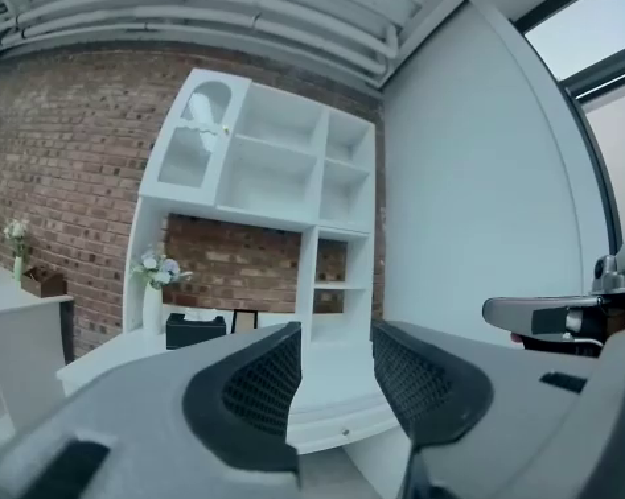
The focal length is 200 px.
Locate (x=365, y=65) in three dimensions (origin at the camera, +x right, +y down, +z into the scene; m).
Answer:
(0.353, -1.297, 1.029)

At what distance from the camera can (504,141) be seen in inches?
21.31

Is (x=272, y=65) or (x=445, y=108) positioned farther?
(x=272, y=65)

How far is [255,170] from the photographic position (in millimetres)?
969

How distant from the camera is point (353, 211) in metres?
1.051

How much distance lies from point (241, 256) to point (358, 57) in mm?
1511

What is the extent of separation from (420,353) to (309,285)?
2.467 ft

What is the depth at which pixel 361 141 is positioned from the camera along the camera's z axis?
1.036 meters

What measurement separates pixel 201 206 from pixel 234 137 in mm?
318

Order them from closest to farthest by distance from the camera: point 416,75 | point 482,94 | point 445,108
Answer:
point 482,94, point 445,108, point 416,75

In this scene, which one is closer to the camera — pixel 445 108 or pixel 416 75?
pixel 445 108

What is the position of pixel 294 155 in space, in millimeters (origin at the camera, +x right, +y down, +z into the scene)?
(-89, -424, 836)

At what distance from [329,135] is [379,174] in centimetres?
47.8

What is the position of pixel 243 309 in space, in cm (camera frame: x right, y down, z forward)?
(-32.2, 28.4, 91.7)

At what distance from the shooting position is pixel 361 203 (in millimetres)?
977

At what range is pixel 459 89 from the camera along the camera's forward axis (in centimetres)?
69.8

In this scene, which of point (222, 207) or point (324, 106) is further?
point (324, 106)

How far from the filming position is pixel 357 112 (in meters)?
1.277

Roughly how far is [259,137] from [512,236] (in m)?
1.261

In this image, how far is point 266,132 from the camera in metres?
0.972

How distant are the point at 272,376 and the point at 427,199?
1.145 m

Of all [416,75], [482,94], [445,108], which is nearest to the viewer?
[482,94]

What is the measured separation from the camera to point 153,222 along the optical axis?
0.725 m
